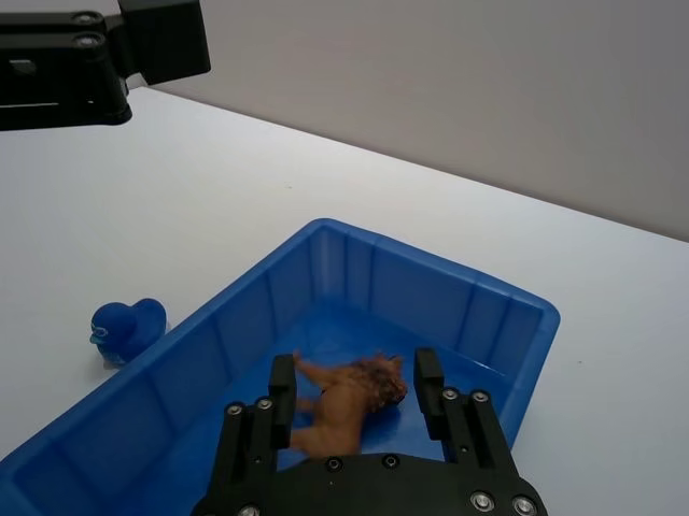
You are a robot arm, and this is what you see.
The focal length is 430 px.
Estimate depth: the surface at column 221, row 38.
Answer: 0.622 meters
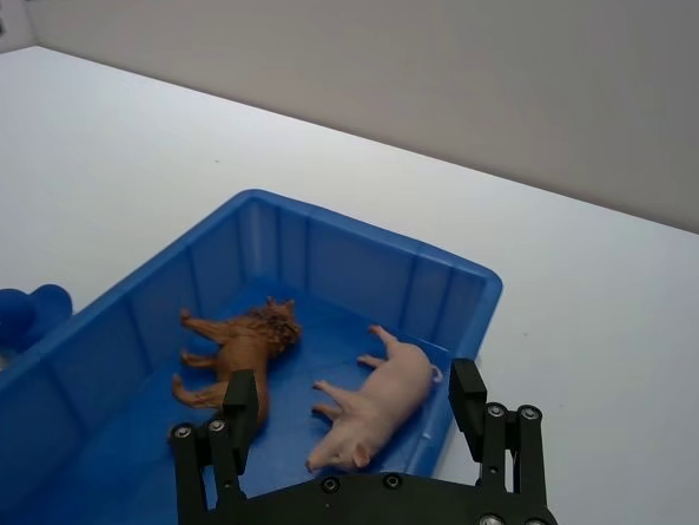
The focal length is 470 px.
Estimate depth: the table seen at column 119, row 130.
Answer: 0.514 meters
